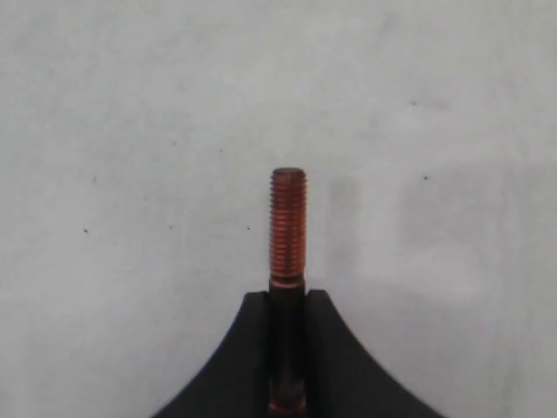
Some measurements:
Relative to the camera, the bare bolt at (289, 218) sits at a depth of 0.10 m.
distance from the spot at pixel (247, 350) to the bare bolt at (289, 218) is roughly 0.03 m
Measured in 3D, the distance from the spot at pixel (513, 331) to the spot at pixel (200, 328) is 0.10 m.
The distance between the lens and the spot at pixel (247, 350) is 0.09 m.
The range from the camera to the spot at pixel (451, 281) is 0.14 m.
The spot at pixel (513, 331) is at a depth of 0.14 m.
